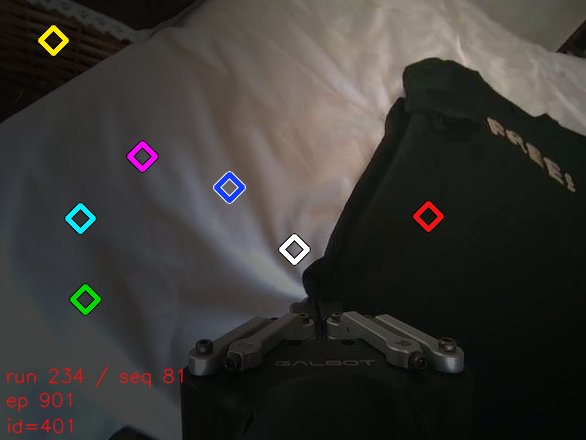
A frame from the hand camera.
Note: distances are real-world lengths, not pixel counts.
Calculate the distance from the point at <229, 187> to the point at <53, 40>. 0.268 m
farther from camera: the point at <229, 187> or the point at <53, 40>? the point at <53, 40>
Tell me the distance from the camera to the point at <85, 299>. 0.203 m
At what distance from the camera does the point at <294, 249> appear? 0.274 m
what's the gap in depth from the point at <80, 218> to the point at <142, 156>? 0.034 m
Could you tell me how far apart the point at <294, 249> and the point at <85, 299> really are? 0.140 m
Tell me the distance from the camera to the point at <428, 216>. 0.348 m
